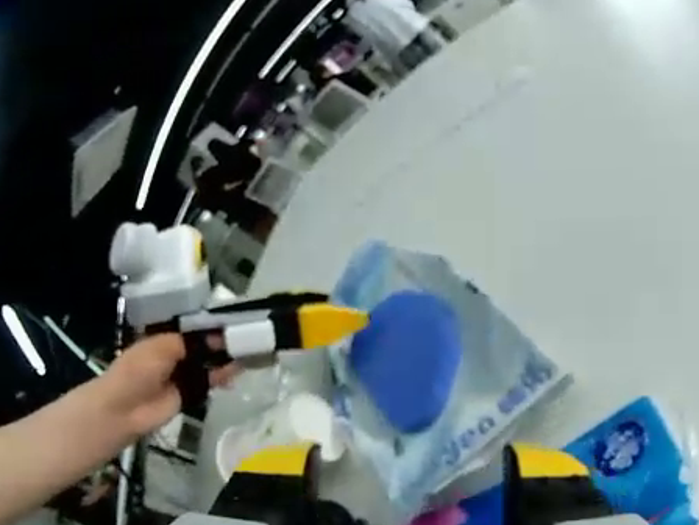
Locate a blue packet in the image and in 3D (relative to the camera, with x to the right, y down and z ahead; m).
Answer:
(626, 467), at (0.090, 0.067, 0.064)

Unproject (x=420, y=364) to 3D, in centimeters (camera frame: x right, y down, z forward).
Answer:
(4.0, 5.9, 18.2)

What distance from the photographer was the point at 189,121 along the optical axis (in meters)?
4.379

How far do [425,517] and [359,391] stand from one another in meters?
0.108

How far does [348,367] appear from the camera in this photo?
0.790ft

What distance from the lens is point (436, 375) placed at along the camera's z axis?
16.8 centimetres

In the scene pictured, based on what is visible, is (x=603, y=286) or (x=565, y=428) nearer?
(x=565, y=428)

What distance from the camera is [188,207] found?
4.694 m

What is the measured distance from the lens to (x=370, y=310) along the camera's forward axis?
0.256 meters

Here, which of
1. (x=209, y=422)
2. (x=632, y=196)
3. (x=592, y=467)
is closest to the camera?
(x=592, y=467)

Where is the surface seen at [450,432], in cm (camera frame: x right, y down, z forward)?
(4.7, 8.2, 14.0)

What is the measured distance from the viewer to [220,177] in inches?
125.99

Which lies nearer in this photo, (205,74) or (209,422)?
(209,422)

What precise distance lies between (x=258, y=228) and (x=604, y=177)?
3.583 m

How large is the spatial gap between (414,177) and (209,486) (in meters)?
0.536

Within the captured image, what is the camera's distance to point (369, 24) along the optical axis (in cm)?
208.9

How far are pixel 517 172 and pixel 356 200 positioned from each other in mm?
289

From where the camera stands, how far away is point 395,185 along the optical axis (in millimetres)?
399
